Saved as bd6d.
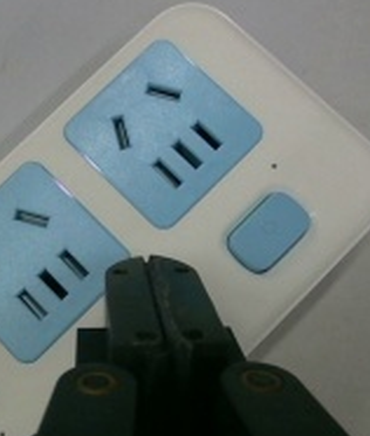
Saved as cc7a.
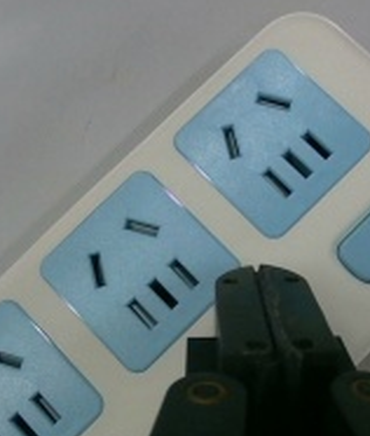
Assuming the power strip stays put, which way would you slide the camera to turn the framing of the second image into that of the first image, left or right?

right

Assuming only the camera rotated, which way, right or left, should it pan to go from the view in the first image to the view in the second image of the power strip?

left

